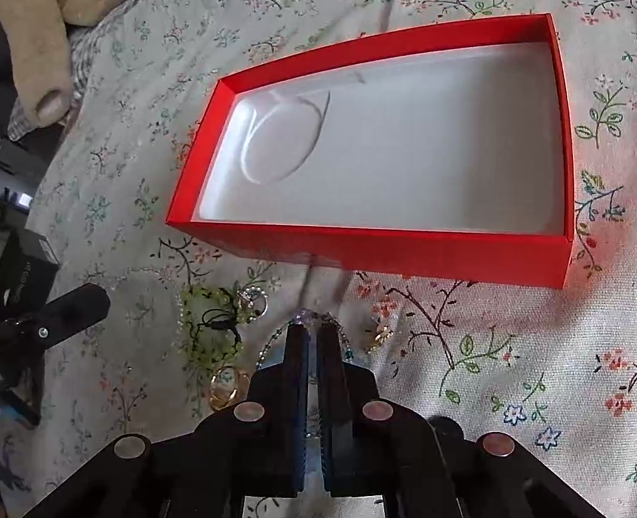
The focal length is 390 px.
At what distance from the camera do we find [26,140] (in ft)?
3.175

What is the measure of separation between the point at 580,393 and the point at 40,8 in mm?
1056

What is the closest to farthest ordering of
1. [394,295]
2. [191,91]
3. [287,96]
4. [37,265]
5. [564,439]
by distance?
[564,439]
[394,295]
[287,96]
[191,91]
[37,265]

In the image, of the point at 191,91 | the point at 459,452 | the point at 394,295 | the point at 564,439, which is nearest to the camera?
the point at 459,452

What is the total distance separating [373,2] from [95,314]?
0.281 m

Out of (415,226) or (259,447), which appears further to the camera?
(415,226)

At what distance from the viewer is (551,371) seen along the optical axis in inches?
4.81

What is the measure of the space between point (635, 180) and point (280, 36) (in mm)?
292

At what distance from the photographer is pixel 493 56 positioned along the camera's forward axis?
0.418 feet

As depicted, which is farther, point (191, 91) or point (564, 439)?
point (191, 91)

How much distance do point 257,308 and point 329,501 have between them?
108 mm

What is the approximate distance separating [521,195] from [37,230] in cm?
54.4

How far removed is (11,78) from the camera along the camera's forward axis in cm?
85.6

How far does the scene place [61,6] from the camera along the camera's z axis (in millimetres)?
637

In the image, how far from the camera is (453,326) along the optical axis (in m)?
0.147

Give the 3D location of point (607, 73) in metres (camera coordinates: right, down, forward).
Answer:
(0.148, -0.091, 0.139)

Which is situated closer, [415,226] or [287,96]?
[415,226]

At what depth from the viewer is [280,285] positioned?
8.13 inches

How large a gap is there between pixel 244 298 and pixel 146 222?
124mm

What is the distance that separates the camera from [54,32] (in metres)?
0.606

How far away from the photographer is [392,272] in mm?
169

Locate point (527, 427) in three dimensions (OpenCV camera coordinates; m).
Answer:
(0.080, 0.066, 0.123)

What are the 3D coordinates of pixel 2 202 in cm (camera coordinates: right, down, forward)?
(-173.9, -28.2, 158.6)
